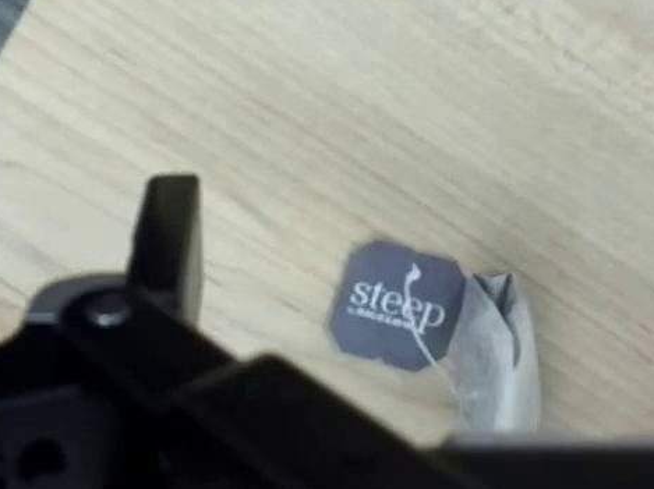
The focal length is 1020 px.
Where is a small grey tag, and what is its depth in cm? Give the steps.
Position in the image: (371, 309)
Opposite edges: (381, 360), (413, 251)
Size in pixels = √((413 - 381)² + (360 - 251)²) = 114 px
Actual size ≈ 2.6 cm
Distance from the camera = focal length · actual size / size in pixels = 1020 · 2.6 / 114 = 23.3 cm
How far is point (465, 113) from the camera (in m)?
0.222
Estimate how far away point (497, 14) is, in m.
0.218
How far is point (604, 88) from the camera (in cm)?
21.9
